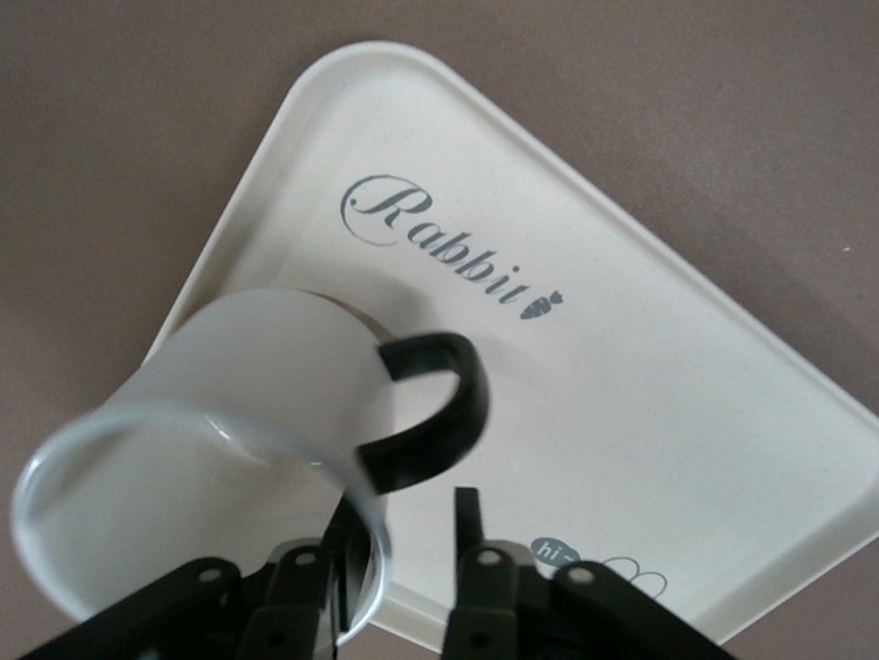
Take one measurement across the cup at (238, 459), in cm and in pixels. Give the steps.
True span ≈ 9.3 cm
Edge pixels: (45, 442), (430, 477)
Span in the image = √((430 - 45)² + (477 - 442)²) = 387 px
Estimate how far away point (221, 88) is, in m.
0.17
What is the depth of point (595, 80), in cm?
17.1
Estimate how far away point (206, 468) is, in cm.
20.0
